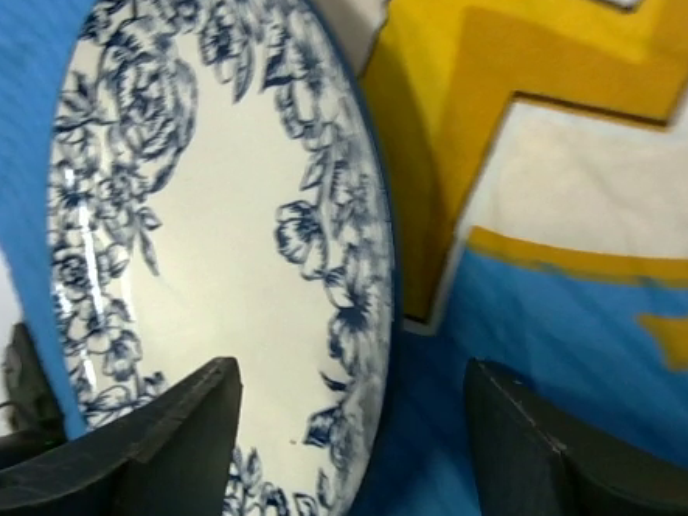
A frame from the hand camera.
What is the distance between the camera and the spot at pixel 340,168 (millimeters)? -> 163 mm.
Between the spot at pixel 17,403 and the spot at pixel 340,168, how far is it (millimeters)? -> 339 mm.
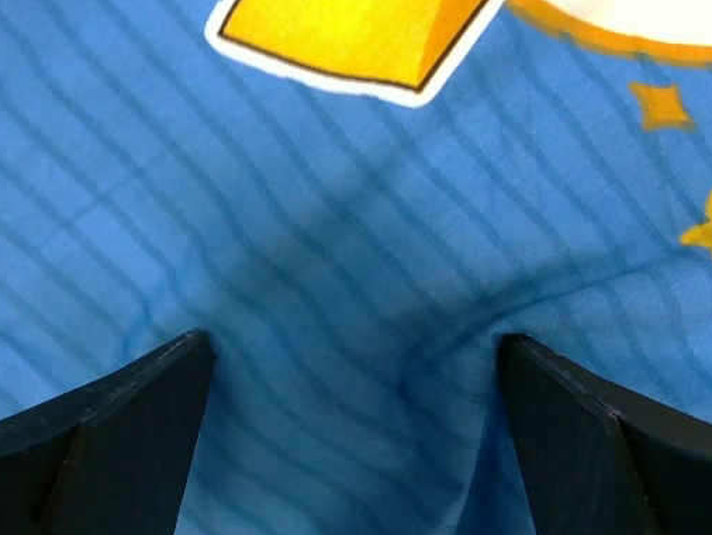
What is the distance between the camera and the spot at pixel 299,33 (millimeters)? -> 131 mm.
Between the spot at pixel 299,33 and the spot at pixel 192,520, how far is it (millimeters)? -> 131 mm.
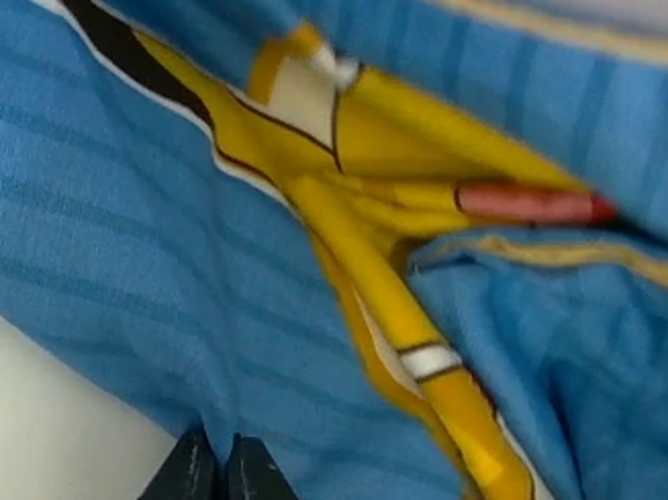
What is the distance between the camera and the spot at pixel 374,427 (millimeters)? -> 160 mm.
Between the spot at pixel 272,472 and the spot at pixel 158,337, how far is it (millimeters)? -> 31 mm.
